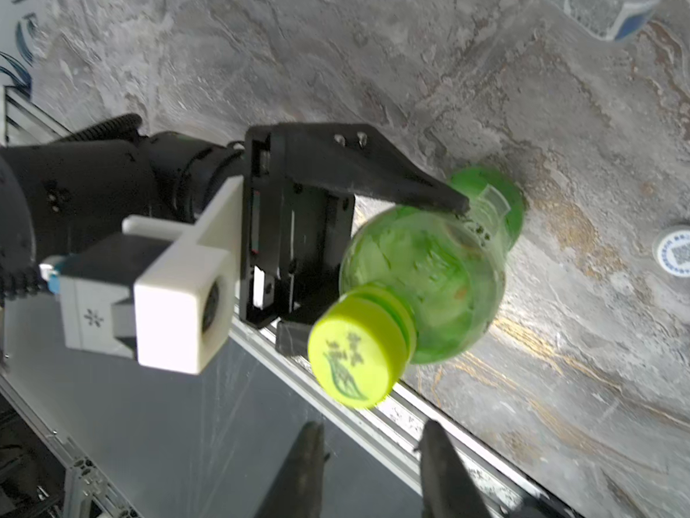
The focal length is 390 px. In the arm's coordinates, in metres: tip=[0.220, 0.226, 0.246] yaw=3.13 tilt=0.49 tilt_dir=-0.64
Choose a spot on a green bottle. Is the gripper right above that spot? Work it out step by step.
Green bottle: at (416, 308)
Spot straight below the gripper: (434, 345)
Gap right in the image ≈ -0.007 m
Gap up in the image ≈ 0.013 m
Image right, in the arm's axes = (cos(yaw), sin(yaw)) = (cos(3.13), sin(3.13)) = (-1.000, 0.012)
Image up, in the arm's axes = (-sin(yaw), cos(yaw)) = (-0.012, -1.000)
Move = gap right × image right + gap up × image up = -0.007 × (-1.000, 0.012) + 0.013 × (-0.012, -1.000) = (0.007, -0.013) m
New position = tip + move = (0.220, 0.226) + (0.007, -0.013) = (0.227, 0.213) m
Length of the move = √(0.007² + (-0.013)²) = 0.015 m
Lined up (within 0.02 m)? 0.015 < 0.02, so yes
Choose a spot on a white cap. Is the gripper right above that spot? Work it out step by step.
White cap: at (684, 247)
Spot straight below the gripper: (434, 345)
Gap right in the image ≈ 0.118 m
Gap up in the image ≈ 0.008 m
Image right, in the arm's axes = (cos(yaw), sin(yaw)) = (cos(3.13), sin(3.13)) = (-1.000, 0.012)
Image up, in the arm's axes = (-sin(yaw), cos(yaw)) = (-0.012, -1.000)
Move = gap right × image right + gap up × image up = 0.118 × (-1.000, 0.012) + 0.008 × (-0.012, -1.000) = (-0.118, -0.007) m
New position = tip + move = (0.220, 0.226) + (-0.118, -0.007) = (0.102, 0.219) m
Length of the move = √((-0.118)² + (-0.007)²) = 0.118 m
Lined up (within 0.02 m)? 0.118 ≥ 0.02, so no
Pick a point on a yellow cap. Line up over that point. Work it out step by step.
Yellow cap: at (362, 337)
Spot straight below the gripper: (434, 345)
Gap right in the image ≈ -0.014 m
Gap up in the image ≈ 0.015 m
Image right, in the arm's axes = (cos(yaw), sin(yaw)) = (cos(3.13), sin(3.13)) = (-1.000, 0.012)
Image up, in the arm's axes = (-sin(yaw), cos(yaw)) = (-0.012, -1.000)
Move = gap right × image right + gap up × image up = -0.014 × (-1.000, 0.012) + 0.015 × (-0.012, -1.000) = (0.014, -0.015) m
New position = tip + move = (0.220, 0.226) + (0.014, -0.015) = (0.234, 0.211) m
Length of the move = √(0.014² + (-0.015)²) = 0.021 m
Lined up already (within 0.02 m)? 0.021 ≥ 0.02, so no
